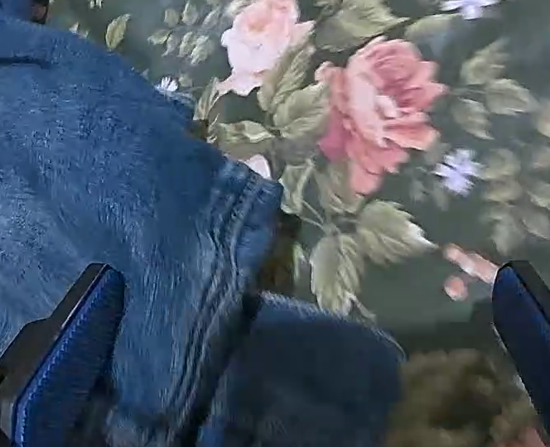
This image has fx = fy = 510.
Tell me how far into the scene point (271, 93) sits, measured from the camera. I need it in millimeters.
The camera is 213 millimeters from point (271, 93).

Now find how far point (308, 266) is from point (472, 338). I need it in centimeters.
It's about 6.7 centimeters.

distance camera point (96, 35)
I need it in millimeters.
I'd estimate 239 millimeters.

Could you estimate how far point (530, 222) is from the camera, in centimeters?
Estimated at 15.1 centimeters.

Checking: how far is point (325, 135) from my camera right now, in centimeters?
Somewhere near 19.5 centimeters.

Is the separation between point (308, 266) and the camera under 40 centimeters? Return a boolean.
true

